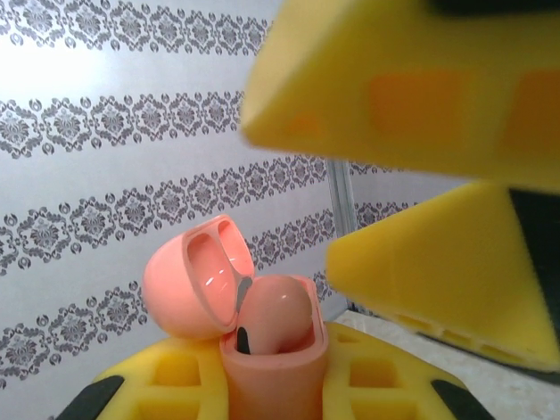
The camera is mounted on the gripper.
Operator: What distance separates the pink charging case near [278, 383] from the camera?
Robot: Approximately 0.058 m.
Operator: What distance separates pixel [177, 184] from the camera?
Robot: Approximately 0.566 m.
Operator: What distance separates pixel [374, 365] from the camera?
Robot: Approximately 0.068 m.
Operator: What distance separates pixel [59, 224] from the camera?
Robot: Approximately 0.454 m.
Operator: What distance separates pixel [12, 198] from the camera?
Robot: Approximately 0.421 m.
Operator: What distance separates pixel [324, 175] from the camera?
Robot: Approximately 0.804 m.
